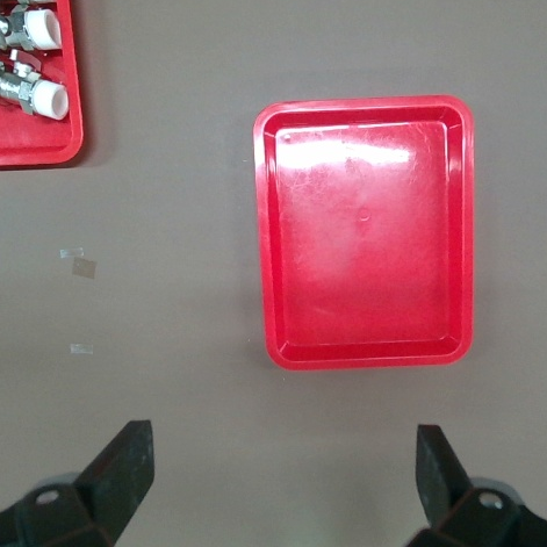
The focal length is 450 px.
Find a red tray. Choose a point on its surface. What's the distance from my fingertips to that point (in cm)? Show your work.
Where the fingertips would meet: at (289, 433), depth ≈ 16.4 cm
Red tray: at (366, 180), depth ≈ 57.3 cm
Forward = object depth − fingertip depth = 57.3 − 16.4 = 40.9 cm
Right of the fingertips ≈ 7.1 cm
Down from the fingertips ≈ -17.4 cm
Straight-line distance = √(forward² + right² + down²) = √(40.9² + 7.1² + (-17.4)²) = 45.0 cm
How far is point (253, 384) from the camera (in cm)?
61.5
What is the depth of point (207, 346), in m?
0.608
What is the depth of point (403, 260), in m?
0.588
